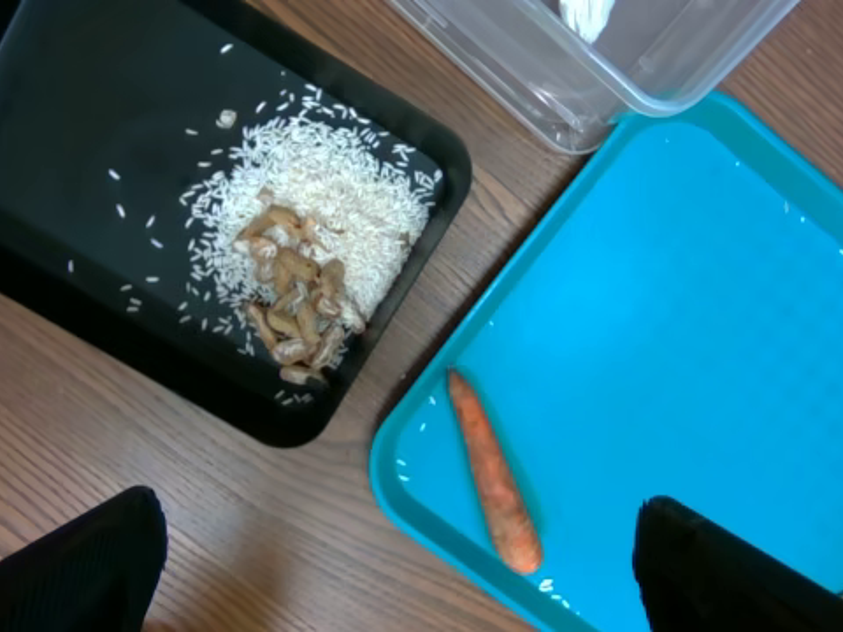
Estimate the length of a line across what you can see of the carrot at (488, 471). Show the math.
Actual size ≈ 12.4 cm
Endpoints: (449, 372), (528, 573)
Size in pixels = √((528 − 449)² + (573 − 372)²) = 216 px
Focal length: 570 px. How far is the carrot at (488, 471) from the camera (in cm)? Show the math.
Distance = focal length × actual size / size in pixels = 570 × 12.4 / 216 = 32.7 cm
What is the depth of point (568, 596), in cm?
35.4
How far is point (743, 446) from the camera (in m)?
0.34
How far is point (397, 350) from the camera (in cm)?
33.5
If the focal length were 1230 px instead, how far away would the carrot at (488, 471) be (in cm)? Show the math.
Distance = focal length × actual size / size in pixels = 1230 × 12.4 / 216 = 70.6 cm
